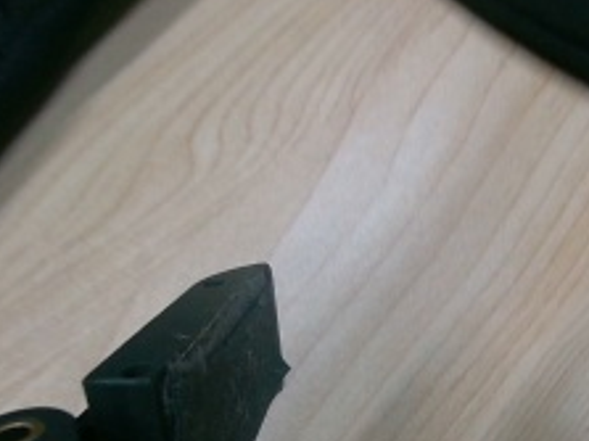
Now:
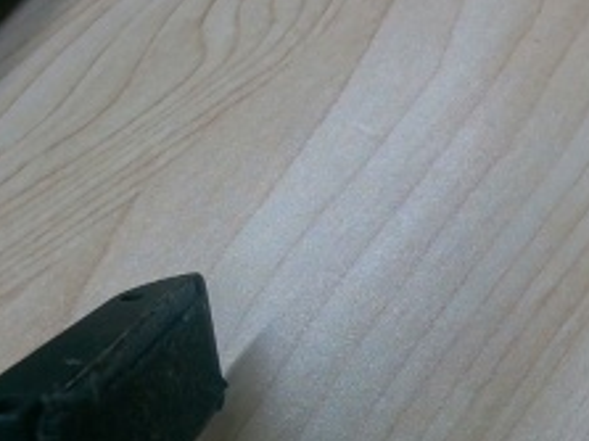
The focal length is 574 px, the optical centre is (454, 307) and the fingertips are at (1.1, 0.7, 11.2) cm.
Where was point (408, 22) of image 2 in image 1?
[360, 145]
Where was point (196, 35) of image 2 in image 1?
[186, 150]
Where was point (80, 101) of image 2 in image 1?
[90, 206]
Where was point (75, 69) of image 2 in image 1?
[85, 177]
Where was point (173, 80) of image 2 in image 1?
[166, 190]
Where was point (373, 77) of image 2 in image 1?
[331, 192]
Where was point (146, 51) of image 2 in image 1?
[144, 163]
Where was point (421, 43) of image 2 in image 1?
[370, 164]
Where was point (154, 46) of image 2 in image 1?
[151, 158]
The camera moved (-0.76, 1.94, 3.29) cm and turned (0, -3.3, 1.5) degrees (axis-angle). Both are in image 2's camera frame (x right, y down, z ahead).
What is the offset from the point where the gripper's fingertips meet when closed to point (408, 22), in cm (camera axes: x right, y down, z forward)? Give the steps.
In image 1: (360, 145)
Lens distortion: small
Without the rotation = (360, 145) rotated by (0, 3.3, -1.5) degrees = (390, 148)
Parallax in y = 148 − 22 = 126 px
Pixels from centre = 148 − 307 = -159 px
Depth = (focal length × move down − pixels from centre × move ahead) ÷ parallax = (574 × 1.94 − (-159) × 3.29) ÷ 126 = (1113.56 − (-523.11)) ÷ 126 = 1636.67 ÷ 126 = 13.0 cm
Right of the camera = (x − centre x) × depth ÷ focal length = (408 − 454) × 13.0 ÷ 574 = -1.0 cm
Down from the camera = (y − centre y) × depth ÷ focal length = (22 − 307) × 13.0 ÷ 574 = -6.5 cm
From the fingertips = (right, down, depth) − fingertips = (-1.0, -6.5, 13.0) − (1.1, 0.7, 11.2) = (-2.1, -7.2, 1.8) cm
Between the fingers? no
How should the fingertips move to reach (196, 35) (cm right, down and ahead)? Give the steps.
In image 1: (186, 150)
Lens distortion: small
Without the rotation = (186, 150) rotated by (0, 3.3, -1.5) degrees = (221, 160)
Parallax in y = 160 − 35 = 125 px
Pixels from centre = 160 − 307 = -147 px
Depth = (focal length × move down − pixels from centre × move ahead) ÷ parallax = (574 × 1.94 − (-147) × 3.29) ÷ 125 = (1113.56 − (-483.63)) ÷ 125 = 1597.19 ÷ 125 = 12.8 cm
Right of the camera = (x − centre x) × depth ÷ focal length = (196 − 454) × 12.8 ÷ 574 = -5.8 cm
Down from the camera = (y − centre y) × depth ÷ focal length = (35 − 307) × 12.8 ÷ 574 = -6.1 cm
From the fingertips = (right, down, depth) − fingertips = (-5.8, -6.1, 12.8) − (1.1, 0.7, 11.2) = (-6.9, -6.8, 1.6) cm
Between the fingers? no
